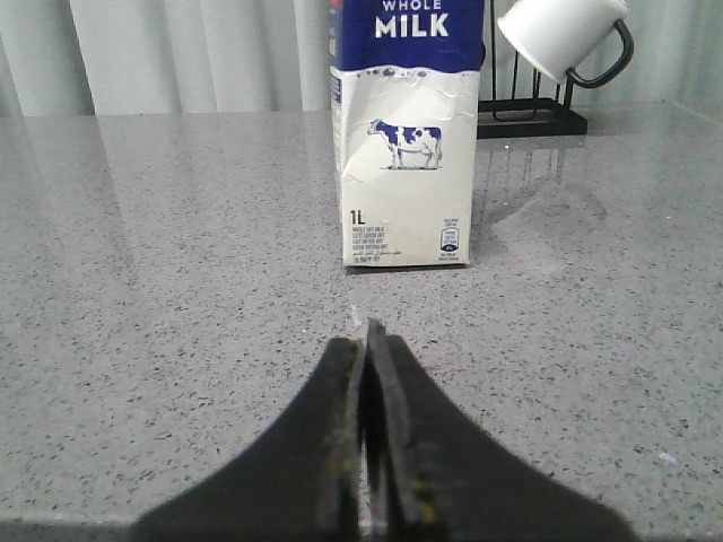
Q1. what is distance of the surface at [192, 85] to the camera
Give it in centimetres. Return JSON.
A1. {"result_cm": 74.3}

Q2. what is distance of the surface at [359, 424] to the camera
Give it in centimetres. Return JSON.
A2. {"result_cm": 9.6}

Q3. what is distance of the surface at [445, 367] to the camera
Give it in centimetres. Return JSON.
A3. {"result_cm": 24.3}

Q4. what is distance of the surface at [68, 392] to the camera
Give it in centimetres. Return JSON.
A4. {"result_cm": 23.8}

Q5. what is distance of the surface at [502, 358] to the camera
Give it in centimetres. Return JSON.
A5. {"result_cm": 24.8}

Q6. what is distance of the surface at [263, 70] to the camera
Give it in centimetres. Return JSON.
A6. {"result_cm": 72.6}

